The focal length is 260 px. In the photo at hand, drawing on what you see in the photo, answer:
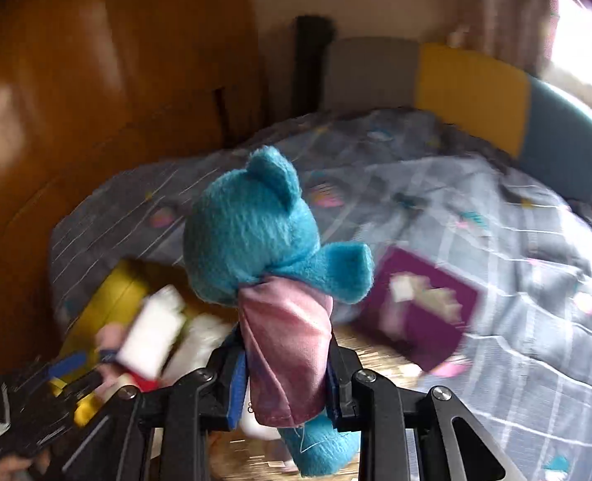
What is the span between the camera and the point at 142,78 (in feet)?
2.325

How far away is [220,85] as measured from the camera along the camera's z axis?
103.2 centimetres

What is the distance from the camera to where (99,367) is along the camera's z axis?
0.771 feet

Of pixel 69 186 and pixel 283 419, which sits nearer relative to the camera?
pixel 283 419

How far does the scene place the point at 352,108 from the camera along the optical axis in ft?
2.798

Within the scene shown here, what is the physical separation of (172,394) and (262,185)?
8.2cm

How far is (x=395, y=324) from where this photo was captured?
7.37 inches

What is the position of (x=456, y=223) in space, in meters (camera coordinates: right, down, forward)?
(0.316, -0.039, 0.432)

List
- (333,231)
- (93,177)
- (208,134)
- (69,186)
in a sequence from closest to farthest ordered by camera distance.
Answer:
(333,231) → (69,186) → (93,177) → (208,134)

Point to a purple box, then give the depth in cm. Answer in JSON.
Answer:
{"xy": [421, 306], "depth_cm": 18.0}

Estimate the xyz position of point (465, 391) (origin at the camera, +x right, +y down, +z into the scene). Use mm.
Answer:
(212, 176, 219)

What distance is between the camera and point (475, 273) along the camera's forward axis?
35.4 cm

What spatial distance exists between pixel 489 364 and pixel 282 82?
1.471m

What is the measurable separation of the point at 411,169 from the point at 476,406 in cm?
45.9

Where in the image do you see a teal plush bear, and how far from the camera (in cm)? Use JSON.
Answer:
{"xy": [252, 235], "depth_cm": 9.7}

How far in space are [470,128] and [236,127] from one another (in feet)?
3.535

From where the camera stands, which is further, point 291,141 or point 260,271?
point 291,141

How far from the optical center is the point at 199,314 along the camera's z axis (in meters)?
0.342

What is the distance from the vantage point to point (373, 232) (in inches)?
16.84
